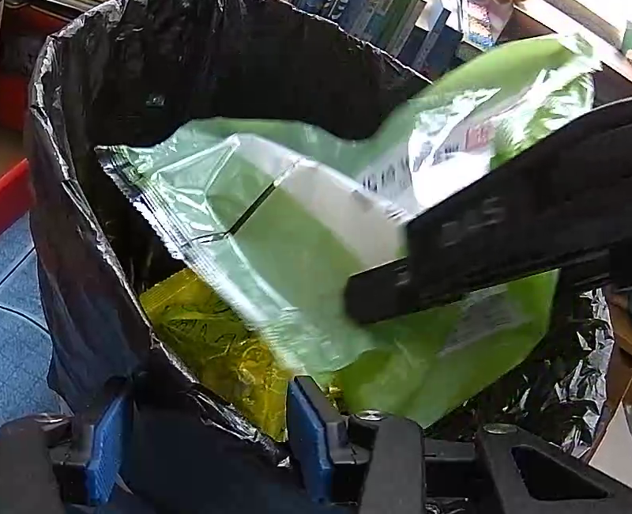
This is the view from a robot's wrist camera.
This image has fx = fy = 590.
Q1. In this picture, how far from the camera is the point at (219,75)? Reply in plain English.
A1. The camera sees the point at (219,75) at a depth of 13.5 inches.

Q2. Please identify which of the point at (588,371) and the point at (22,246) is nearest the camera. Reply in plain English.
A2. Comparing the point at (588,371) with the point at (22,246), the nearer to the camera is the point at (588,371).

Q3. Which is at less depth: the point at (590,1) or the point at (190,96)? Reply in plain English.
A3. Out of the point at (590,1) and the point at (190,96), closest to the camera is the point at (190,96).

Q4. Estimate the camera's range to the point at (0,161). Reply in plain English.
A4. The distance between the lens and the point at (0,161) is 18.8 inches.

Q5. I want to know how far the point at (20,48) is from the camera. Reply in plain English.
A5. The point at (20,48) appears at a camera distance of 18.2 inches.

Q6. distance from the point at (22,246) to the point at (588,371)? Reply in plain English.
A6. The actual distance between the point at (22,246) and the point at (588,371) is close to 15.8 inches.

